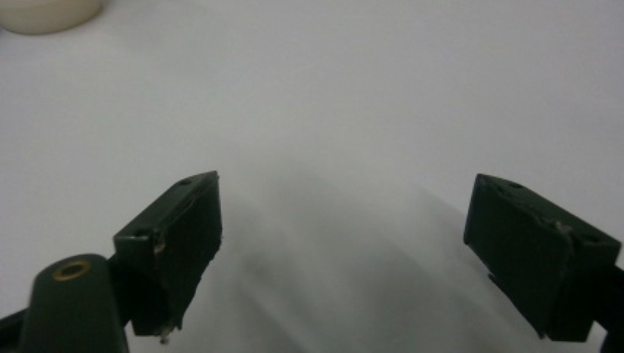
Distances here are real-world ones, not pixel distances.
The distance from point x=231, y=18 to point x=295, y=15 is 4.6 cm.
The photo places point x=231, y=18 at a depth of 23.0 cm.
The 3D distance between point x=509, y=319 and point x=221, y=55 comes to 20.5 cm.
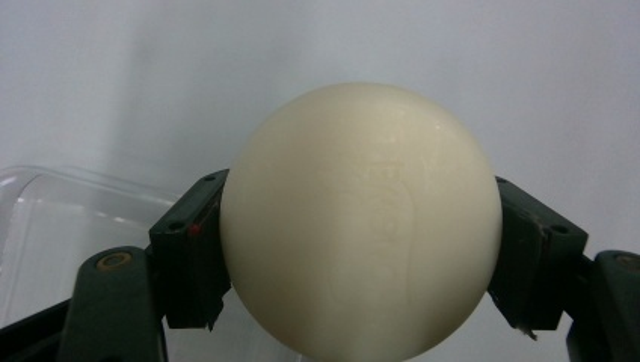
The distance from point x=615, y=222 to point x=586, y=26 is 8.4 cm.
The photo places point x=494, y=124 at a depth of 13.8 cm.
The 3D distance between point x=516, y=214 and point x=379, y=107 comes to 4.0 cm.
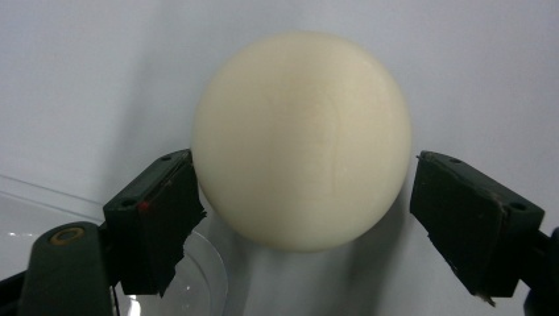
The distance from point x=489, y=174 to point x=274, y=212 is 9.1 cm.
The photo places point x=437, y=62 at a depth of 11.6 cm.
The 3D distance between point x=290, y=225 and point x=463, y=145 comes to 8.2 cm.
